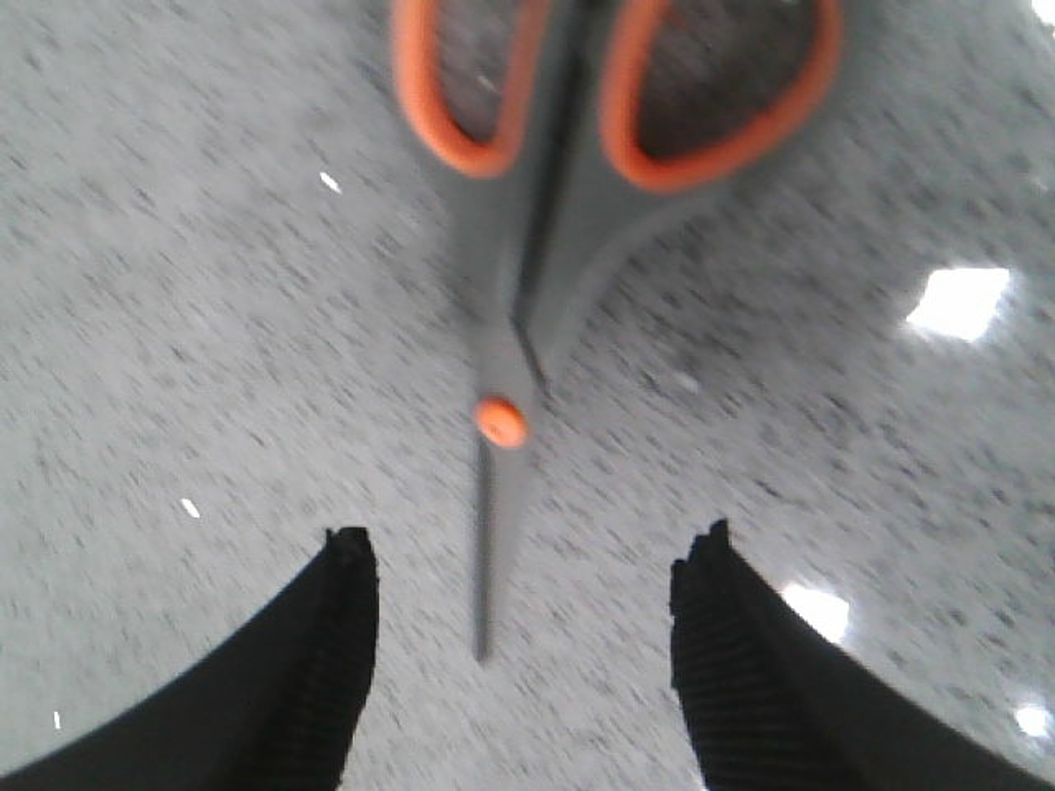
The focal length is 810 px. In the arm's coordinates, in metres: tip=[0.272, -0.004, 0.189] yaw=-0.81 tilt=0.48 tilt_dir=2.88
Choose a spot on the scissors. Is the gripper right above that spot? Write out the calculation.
Scissors: pixel (551, 196)
Going straight down, the gripper lands at: (660, 353)
Gap right in the image ~ -0.025 m
Gap up in the image ~ 0.030 m
Image right, in the arm's axes = (cos(yaw), sin(yaw)) = (cos(-0.81), sin(-0.81)) = (0.689, -0.724)
Image up, in the arm's axes = (-sin(yaw), cos(yaw)) = (0.724, 0.689)
Move = gap right * image right + gap up * image up = -0.025 * (0.689, -0.724) + 0.030 * (0.724, 0.689) = (0.004, 0.039) m
Target = tip + move = (0.272, -0.004) + (0.004, 0.039) = (0.276, 0.035) m
Length of the move = sqrt(0.004**2 + 0.039**2) = 0.039 m
Lined up (within 0.02 m)? 0.039 >= 0.02, so no
